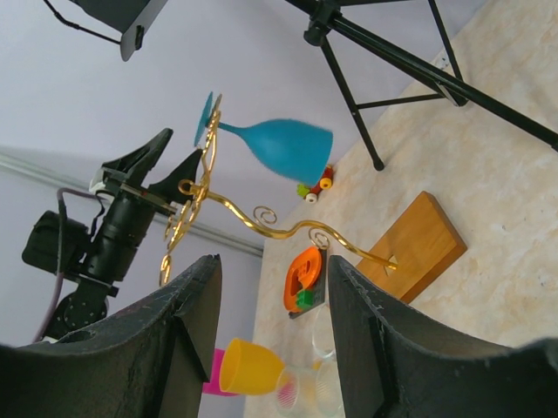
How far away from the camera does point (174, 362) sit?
0.08 metres

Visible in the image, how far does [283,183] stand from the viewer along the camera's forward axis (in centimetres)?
98.7

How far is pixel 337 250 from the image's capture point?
760 millimetres

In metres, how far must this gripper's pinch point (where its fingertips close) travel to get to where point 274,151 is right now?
0.35

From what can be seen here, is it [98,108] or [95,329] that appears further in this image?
[98,108]

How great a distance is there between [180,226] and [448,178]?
0.38 m

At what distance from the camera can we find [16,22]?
0.71m

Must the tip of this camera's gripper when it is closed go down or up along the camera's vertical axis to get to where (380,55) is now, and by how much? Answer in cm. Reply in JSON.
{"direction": "up", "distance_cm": 20.0}

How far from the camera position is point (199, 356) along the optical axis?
10.4 cm

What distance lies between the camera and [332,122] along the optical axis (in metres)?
0.83

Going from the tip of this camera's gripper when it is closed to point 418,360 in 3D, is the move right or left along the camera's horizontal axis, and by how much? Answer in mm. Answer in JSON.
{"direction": "right", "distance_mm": 23}

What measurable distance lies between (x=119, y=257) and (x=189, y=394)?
420 mm

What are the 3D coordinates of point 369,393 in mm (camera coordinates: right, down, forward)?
(19, 40, 80)

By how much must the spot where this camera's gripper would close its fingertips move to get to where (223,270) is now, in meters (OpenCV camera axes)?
(-0.164, 0.163, 0.988)

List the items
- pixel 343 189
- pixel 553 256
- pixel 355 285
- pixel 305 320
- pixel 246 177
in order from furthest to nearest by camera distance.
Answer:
pixel 246 177 → pixel 343 189 → pixel 305 320 → pixel 553 256 → pixel 355 285

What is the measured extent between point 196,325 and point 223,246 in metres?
1.09

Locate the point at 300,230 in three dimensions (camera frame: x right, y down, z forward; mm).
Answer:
(55, 55, 971)

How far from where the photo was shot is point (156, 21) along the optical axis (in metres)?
0.69

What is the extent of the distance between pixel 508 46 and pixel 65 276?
670 mm

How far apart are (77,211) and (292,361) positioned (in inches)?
27.21

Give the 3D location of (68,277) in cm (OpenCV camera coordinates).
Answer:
(-25.6, 8.3, 45.7)

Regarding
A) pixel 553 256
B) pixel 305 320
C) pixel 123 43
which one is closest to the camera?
pixel 123 43

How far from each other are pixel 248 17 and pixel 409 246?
0.48 m

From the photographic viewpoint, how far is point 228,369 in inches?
24.53

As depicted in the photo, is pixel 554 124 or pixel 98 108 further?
pixel 98 108

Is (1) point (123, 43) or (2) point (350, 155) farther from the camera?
(2) point (350, 155)

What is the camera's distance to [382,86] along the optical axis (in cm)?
75.5
